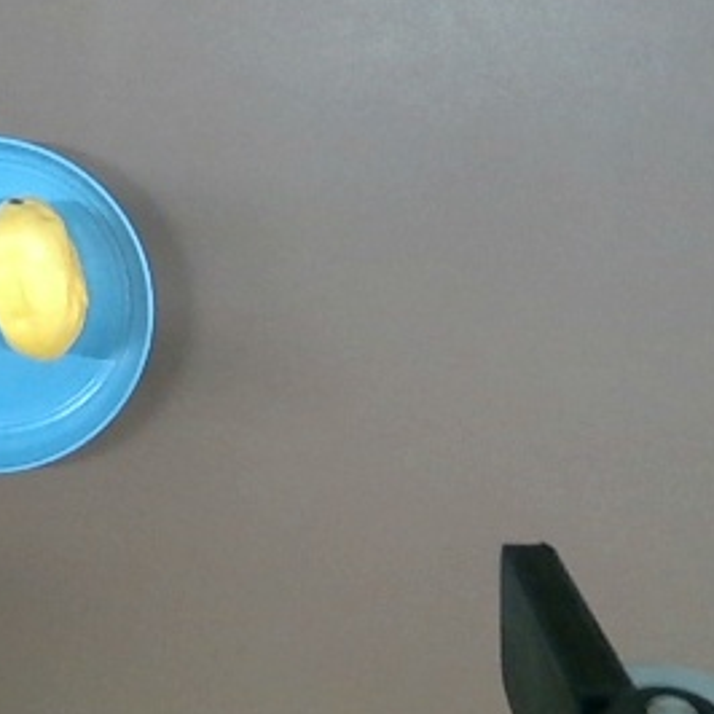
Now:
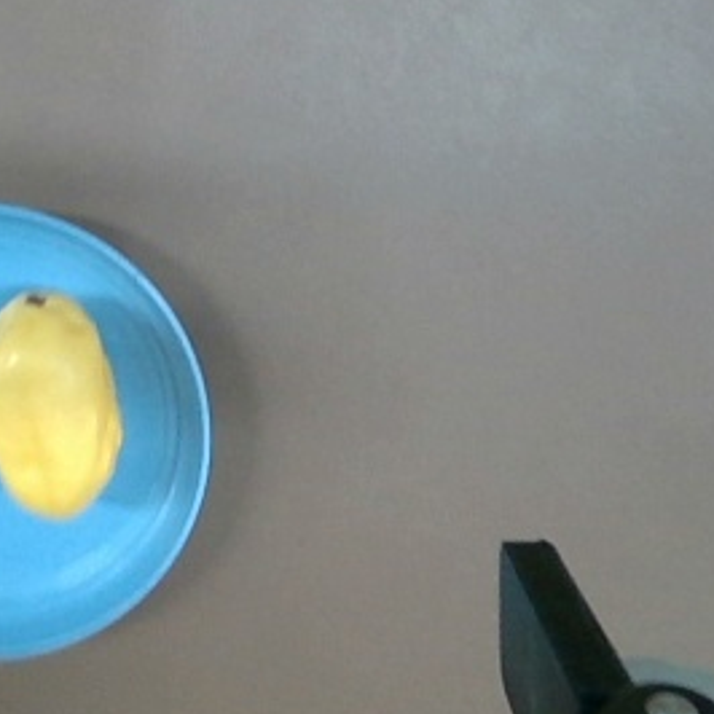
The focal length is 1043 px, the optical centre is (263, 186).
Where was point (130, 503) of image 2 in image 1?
[97, 354]
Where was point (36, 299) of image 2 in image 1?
[16, 200]
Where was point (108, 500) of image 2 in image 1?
[80, 352]
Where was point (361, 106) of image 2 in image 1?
[246, 45]
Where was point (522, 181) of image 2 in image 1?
[370, 92]
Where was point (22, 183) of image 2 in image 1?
[2, 121]
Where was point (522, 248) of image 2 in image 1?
[374, 142]
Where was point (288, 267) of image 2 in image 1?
[202, 168]
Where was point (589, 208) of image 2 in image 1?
[422, 108]
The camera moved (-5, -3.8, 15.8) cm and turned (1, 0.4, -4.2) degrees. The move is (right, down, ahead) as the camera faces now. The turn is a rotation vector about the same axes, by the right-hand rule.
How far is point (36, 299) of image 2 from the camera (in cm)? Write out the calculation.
Match in image 1: (16, 200)
Lens distortion: small
With the camera's turn undone = (16, 200) rotated by (-1, -0.4, 4.2) degrees = (7, 200)
Parallax in y = 200 - 299 = -99 px
Pixels from centre = 200 - 186 = 14 px
Depth = (focal length · move down - pixels from centre · move ahead) / parallax = (1043 · (-3.8) - 14 · 15.8) / (-99) = (-3963.4 - 221.2) / (-99) = -4184.6 / (-99) = 42.3 cm
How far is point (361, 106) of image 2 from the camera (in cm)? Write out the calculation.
Match in image 1: (246, 45)
Lens distortion: small
With the camera's turn undone = (246, 45) rotated by (-1, -0.4, 4.2) degrees = (248, 62)
Parallax in x = 248 - 361 = -113 px
Pixels from centre = 248 - 263 = -15 px
Depth = (focal length · move right - pixels from centre · move ahead) / parallax = (1043 · (-5) - (-15) · 15.8) / (-113) = (-5215 - (-237)) / (-113) = -4978 / (-113) = 44.1 cm
